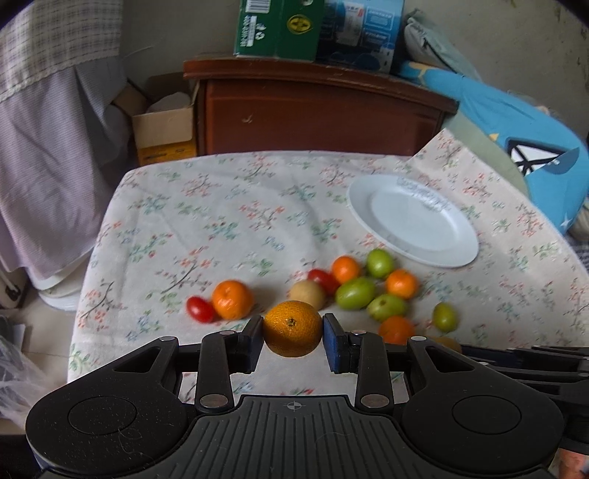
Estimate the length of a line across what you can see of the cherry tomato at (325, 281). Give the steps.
True size ≈ 2.9 cm
Endpoints: (311, 270), (336, 289)
Size in the image = √((336 − 311)² + (289 − 270)²) = 31 px
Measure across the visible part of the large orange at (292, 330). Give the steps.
True size ≈ 3.0 cm
Endpoints: (292, 300), (292, 357)
Size in the image = 357 − 300 = 57 px
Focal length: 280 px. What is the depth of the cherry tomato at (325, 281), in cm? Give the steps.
Distance = focal length × true size ÷ size in the image = 280 × 2.9 ÷ 31 = 26.2 cm
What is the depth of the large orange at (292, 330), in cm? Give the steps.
Distance = focal length × true size ÷ size in the image = 280 × 3.0 ÷ 57 = 14.7 cm
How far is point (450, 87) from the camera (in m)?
0.426
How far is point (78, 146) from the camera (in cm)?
34.2
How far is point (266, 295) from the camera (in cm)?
24.5
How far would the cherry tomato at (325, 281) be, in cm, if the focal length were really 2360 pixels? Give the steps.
Distance = focal length × true size ÷ size in the image = 2360 × 2.9 ÷ 31 = 220.8 cm
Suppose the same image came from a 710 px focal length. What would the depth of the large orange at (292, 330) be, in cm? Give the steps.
Distance = focal length × true size ÷ size in the image = 710 × 3.0 ÷ 57 = 37.4 cm
